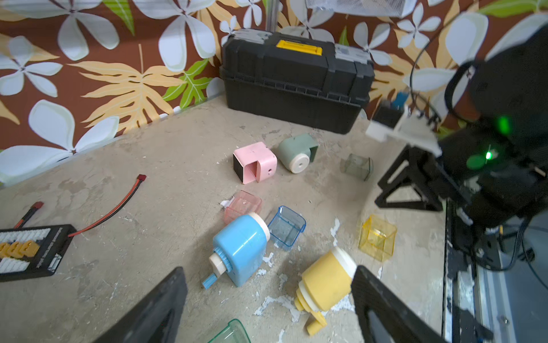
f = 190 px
> Which is further into the scene, the spot at pixel (178,48) or the spot at pixel (189,160)?
spot at pixel (178,48)
> Which is further into the scene, the spot at pixel (234,231) or the spot at pixel (155,318)?
spot at pixel (234,231)
> Which is further into the scene, the blue sharpener seen at (240,246) or the spot at pixel (182,147)?
spot at pixel (182,147)
